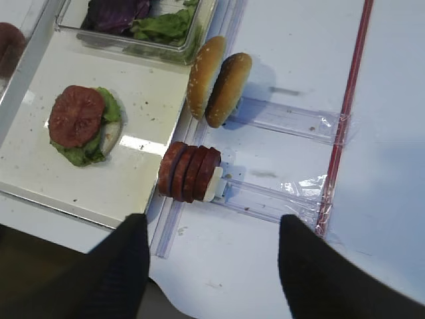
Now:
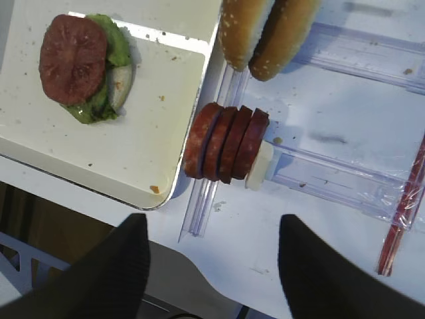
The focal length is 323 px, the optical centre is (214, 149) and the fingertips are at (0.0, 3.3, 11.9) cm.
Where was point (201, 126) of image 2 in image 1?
[172, 151]
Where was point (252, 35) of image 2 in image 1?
[206, 89]
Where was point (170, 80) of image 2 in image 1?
[149, 134]
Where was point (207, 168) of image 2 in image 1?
[175, 186]
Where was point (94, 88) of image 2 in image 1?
[90, 136]
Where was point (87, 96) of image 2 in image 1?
[83, 142]
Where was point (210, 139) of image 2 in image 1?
[178, 163]
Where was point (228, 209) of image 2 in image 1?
[189, 232]
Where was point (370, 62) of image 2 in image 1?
[287, 123]
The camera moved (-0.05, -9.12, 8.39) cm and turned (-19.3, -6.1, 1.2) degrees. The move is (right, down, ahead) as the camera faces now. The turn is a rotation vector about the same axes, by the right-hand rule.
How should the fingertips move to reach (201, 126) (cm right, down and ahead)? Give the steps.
Same point in image 1: (172, 151)
Lens distortion: small
With the camera's turn undone = (172, 151) rotated by (19.3, 6.1, -1.2) degrees = (204, 39)
Disparity in y = 39 − 126 = -87 px
Pixels from centre = 39 − 149 = -110 px
Depth = (focal length × move down − pixels from centre × move ahead) ÷ disparity = (323 × (-9.12) − (-110) × 8.39) ÷ (-87) = (-2945.76 − (-922.9)) ÷ (-87) = -2022.86 ÷ (-87) = 23.3 cm
Right of the camera = (x − centre x) × depth ÷ focal length = (201 − 214) × 23.3 ÷ 323 = -0.9 cm
Down from the camera = (y − centre y) × depth ÷ focal length = (126 − 149) × 23.3 ÷ 323 = -1.7 cm
Offset = (right, down, depth) − fingertips = (-0.9, -1.7, 23.3) − (0.0, 3.3, 11.9) = (-0.9, -5.0, 11.4) cm
Between the fingers? no
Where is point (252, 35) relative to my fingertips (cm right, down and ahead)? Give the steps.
Same point in image 1: (206, 89)
Lens distortion: small
With the camera's turn undone = (206, 89) rotated by (19.3, 6.1, -1.2) degrees = (239, -37)
Disparity in y = -37 − 35 = -72 px
Pixels from centre = -37 − 149 = -186 px
Depth = (focal length × move down − pixels from centre × move ahead) ÷ disparity = (323 × (-9.12) − (-186) × 8.39) ÷ (-72) = (-2945.76 − (-1560.54)) ÷ (-72) = -1385.22 ÷ (-72) = 19.2 cm
Right of the camera = (x − centre x) × depth ÷ focal length = (252 − 214) × 19.2 ÷ 323 = 2.3 cm
Down from the camera = (y − centre y) × depth ÷ focal length = (35 − 149) × 19.2 ÷ 323 = -6.8 cm
Offset = (right, down, depth) − fingertips = (2.3, -6.8, 19.2) − (0.0, 3.3, 11.9) = (2.3, -10.1, 7.3) cm
Between the fingers? no
